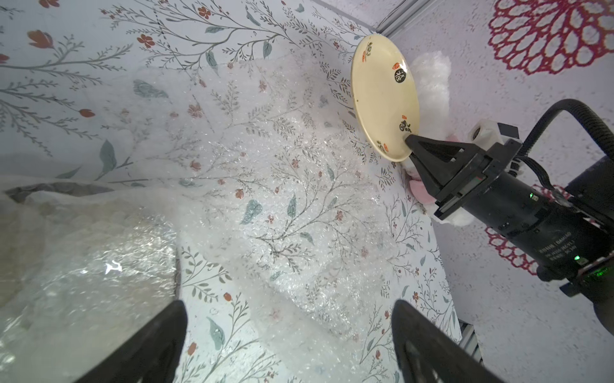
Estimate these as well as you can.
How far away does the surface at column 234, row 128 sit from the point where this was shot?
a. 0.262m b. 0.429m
a
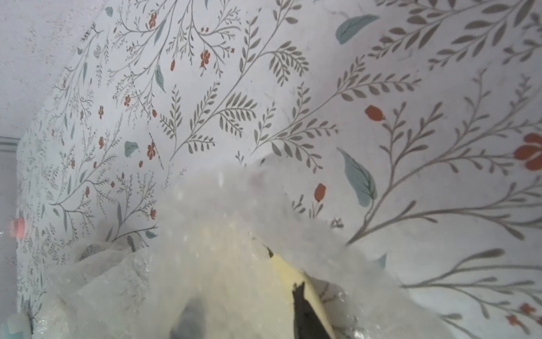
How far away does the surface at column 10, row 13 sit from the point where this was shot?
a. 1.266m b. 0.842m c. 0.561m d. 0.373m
d
